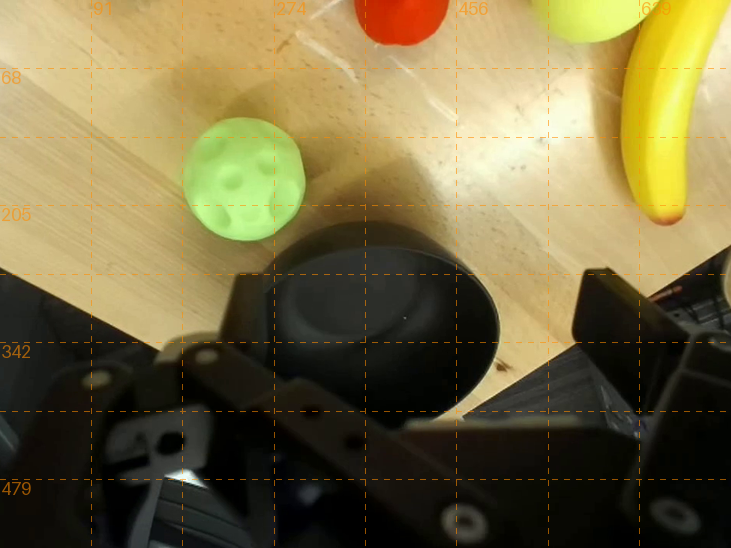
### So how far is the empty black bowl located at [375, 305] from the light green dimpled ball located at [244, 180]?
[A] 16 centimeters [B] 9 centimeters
[A] 16 centimeters

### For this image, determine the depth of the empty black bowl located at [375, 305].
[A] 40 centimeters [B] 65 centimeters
[A] 40 centimeters

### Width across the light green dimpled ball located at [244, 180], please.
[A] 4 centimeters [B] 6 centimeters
[B] 6 centimeters

